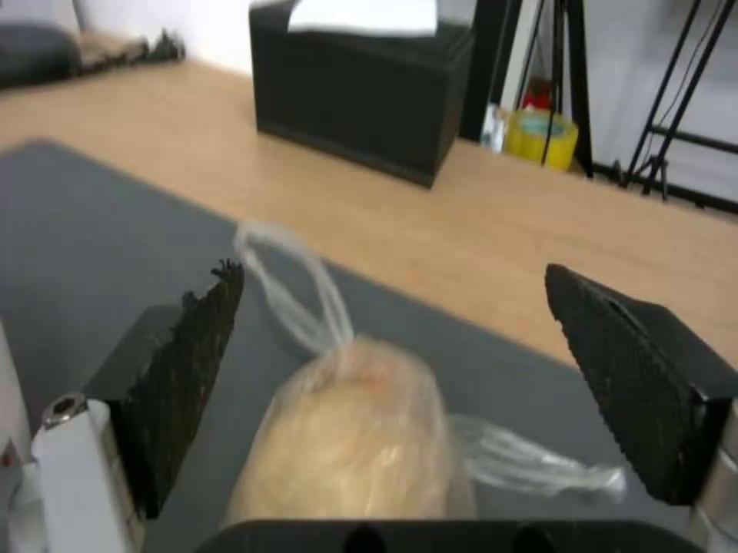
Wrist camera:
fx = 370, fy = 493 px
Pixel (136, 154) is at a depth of 360 millimetres.
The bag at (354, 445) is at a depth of 122 millimetres.
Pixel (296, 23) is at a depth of 341 millimetres.
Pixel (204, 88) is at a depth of 487 millimetres.
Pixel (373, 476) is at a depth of 118 millimetres.
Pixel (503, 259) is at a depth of 299 millimetres.
